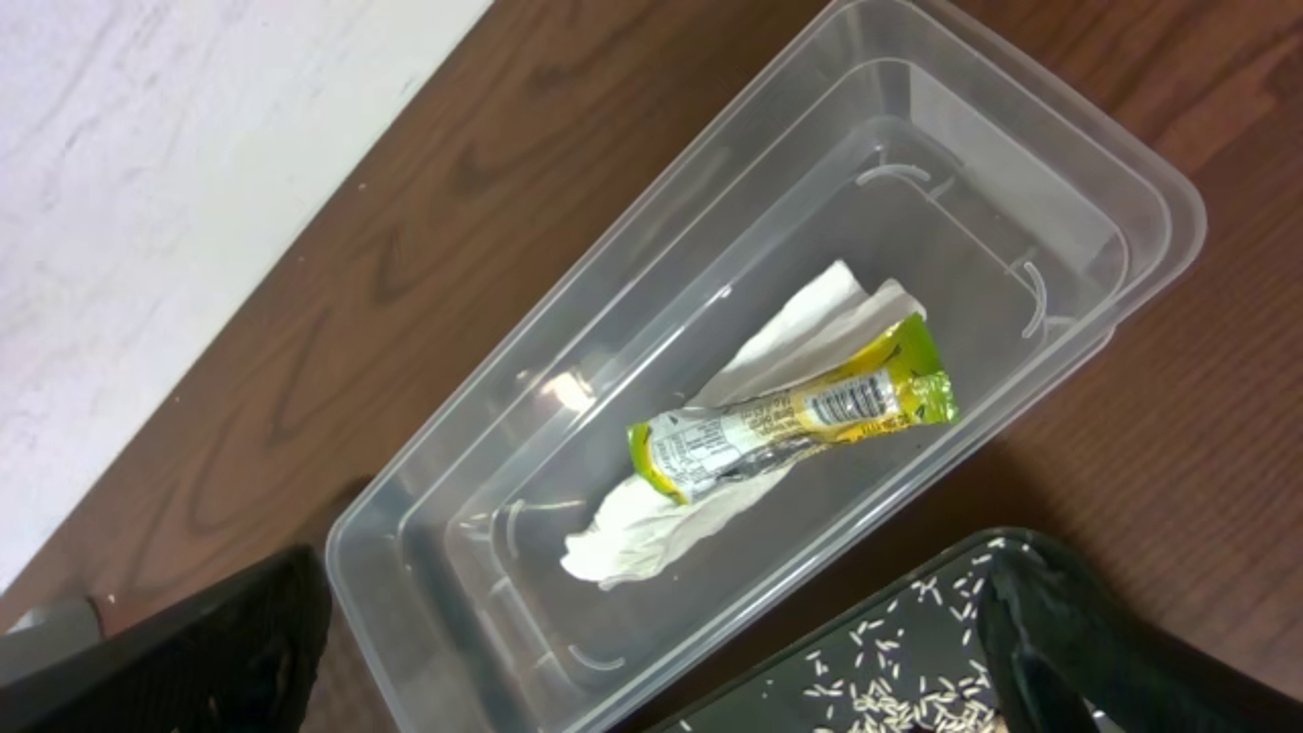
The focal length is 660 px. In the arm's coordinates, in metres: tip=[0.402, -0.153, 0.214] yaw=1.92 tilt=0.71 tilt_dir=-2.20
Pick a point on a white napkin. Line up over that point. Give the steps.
White napkin: at (644, 530)
Where the gripper would land: (860, 509)
Gap right in the picture ≈ -0.095 m
Gap up in the picture ≈ -0.012 m
Picture right, in the arm's axes = (cos(yaw), sin(yaw)) = (cos(1.92), sin(1.92)) = (-0.342, 0.940)
Picture up, in the arm's axes = (-sin(yaw), cos(yaw)) = (-0.940, -0.342)
Move = gap right · picture right + gap up · picture up = -0.095 · (-0.342, 0.940) + (-0.012) · (-0.940, -0.342) = (0.044, -0.085) m
Goal = tip + move = (0.402, -0.153) + (0.044, -0.085) = (0.446, -0.238) m
Distance to move = √(0.044² + (-0.085)²) = 0.096 m
Lined up already (within 0.02 m)? 0.096 ≥ 0.02, so no
